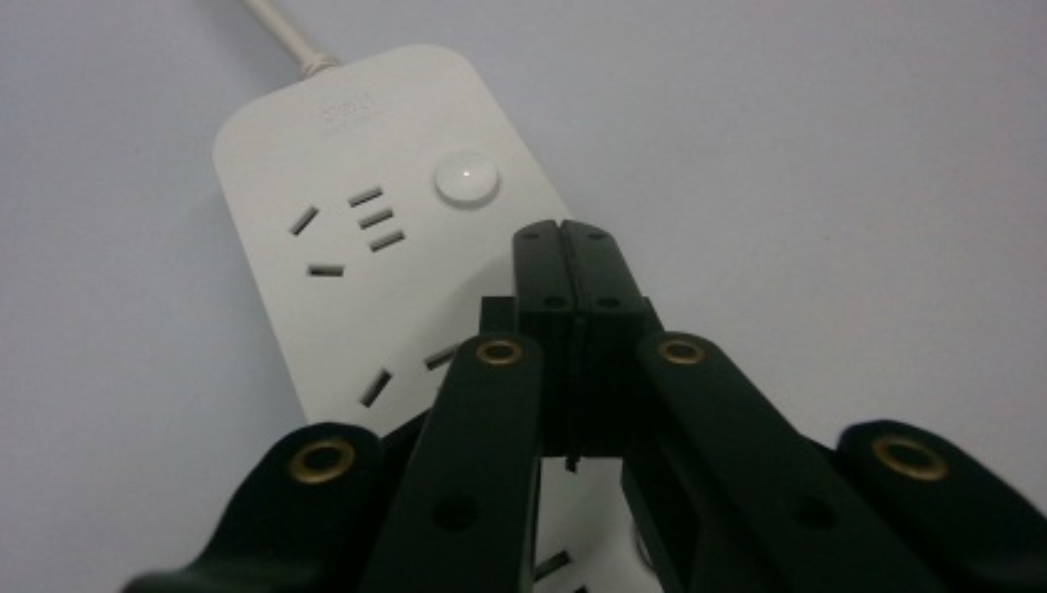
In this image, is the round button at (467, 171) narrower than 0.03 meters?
yep

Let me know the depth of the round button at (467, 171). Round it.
The camera is 0.13 meters from the round button at (467, 171).

